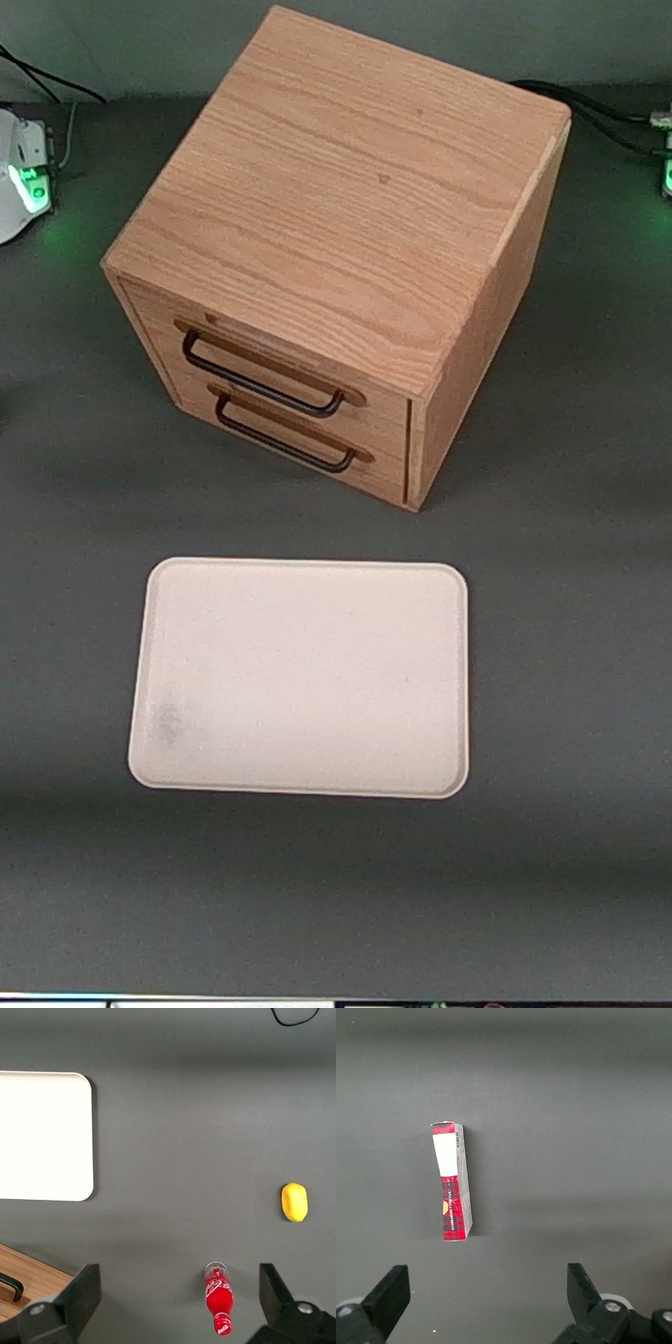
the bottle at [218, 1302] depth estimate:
0.46 m
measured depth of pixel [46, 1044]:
0.58 m
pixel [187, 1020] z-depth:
0.55 m
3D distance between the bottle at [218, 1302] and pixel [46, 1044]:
0.61 m
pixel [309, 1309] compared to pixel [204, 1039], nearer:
pixel [309, 1309]
